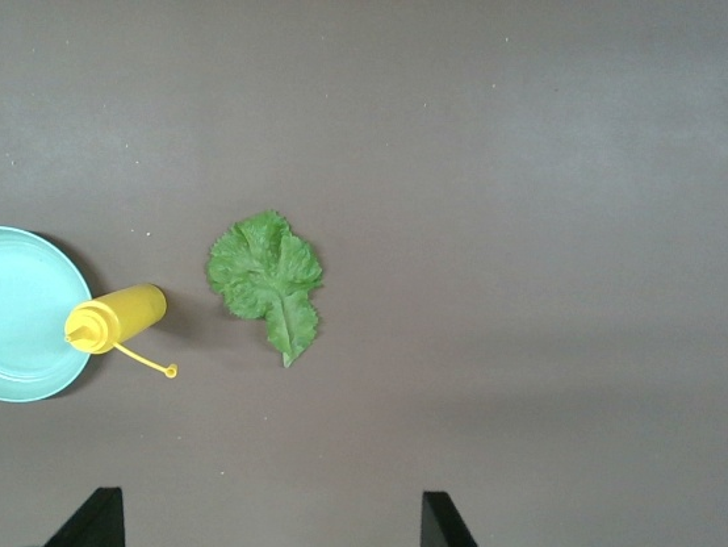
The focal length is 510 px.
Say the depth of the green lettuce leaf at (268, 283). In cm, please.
55.6
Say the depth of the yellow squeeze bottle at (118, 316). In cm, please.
44.7
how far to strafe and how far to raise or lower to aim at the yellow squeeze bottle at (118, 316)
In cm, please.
left by 15.5 and up by 2.8
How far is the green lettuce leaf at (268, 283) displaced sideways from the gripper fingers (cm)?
left by 3.1
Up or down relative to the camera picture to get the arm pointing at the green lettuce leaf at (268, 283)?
up
